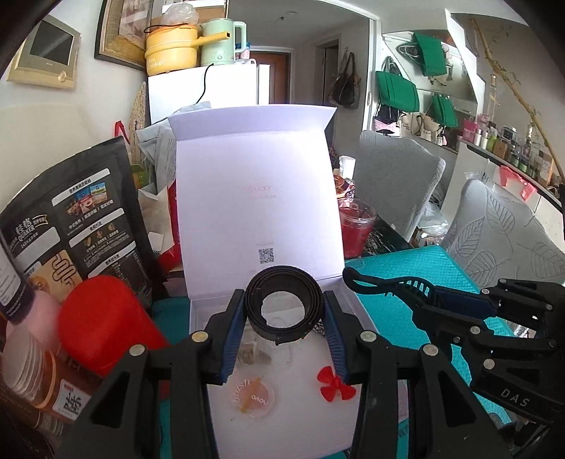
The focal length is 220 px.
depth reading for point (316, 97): 2.559 meters
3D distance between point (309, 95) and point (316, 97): 0.141 meters
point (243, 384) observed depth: 0.212 meters
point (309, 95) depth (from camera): 2.617 meters
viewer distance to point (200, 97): 0.662 meters
